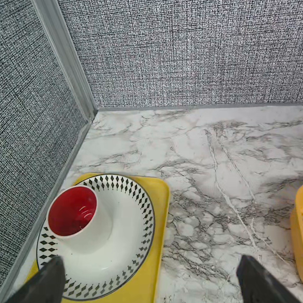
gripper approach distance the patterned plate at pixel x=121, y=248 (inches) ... 7
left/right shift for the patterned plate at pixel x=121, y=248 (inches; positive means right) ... -2
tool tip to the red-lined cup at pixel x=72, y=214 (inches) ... 11
